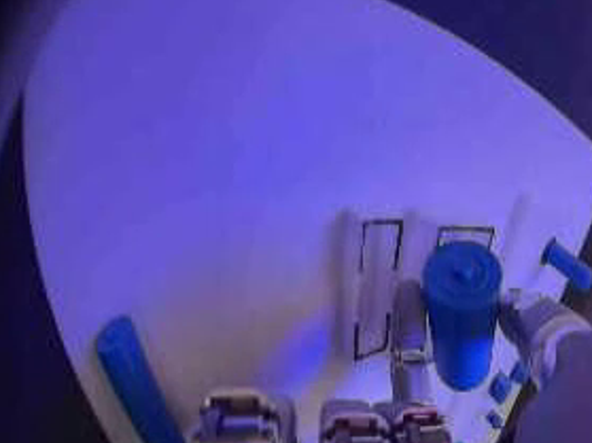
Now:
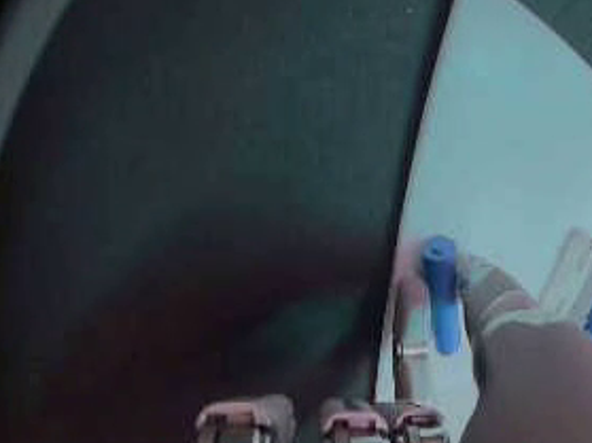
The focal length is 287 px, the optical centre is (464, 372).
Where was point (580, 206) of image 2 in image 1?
[337, 178]
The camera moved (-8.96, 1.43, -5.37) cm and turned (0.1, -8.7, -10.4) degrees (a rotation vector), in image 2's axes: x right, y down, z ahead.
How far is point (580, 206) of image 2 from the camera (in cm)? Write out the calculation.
Match in image 1: (337, 178)
Lens distortion: too large to triangulate
Depth by eye ~ 15.0 cm
